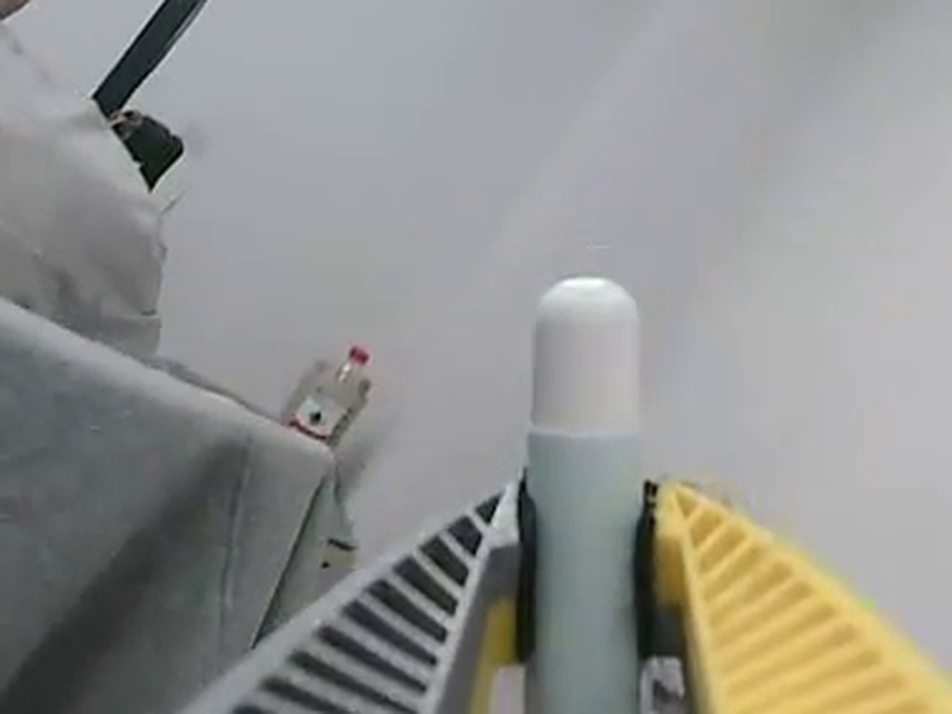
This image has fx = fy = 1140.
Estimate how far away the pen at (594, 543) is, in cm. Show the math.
Real size: about 1.1 cm
Opposite edges: (534, 543), (635, 544)
Size in the image = sqrt((635 - 534)^2 + (544 - 543)^2) = 101 px
Depth = focal length * real size / size in the image = 1140 * 1.1 / 101 = 12.4 cm
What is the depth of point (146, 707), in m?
0.597
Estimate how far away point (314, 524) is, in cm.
64.4
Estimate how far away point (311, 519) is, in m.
0.642
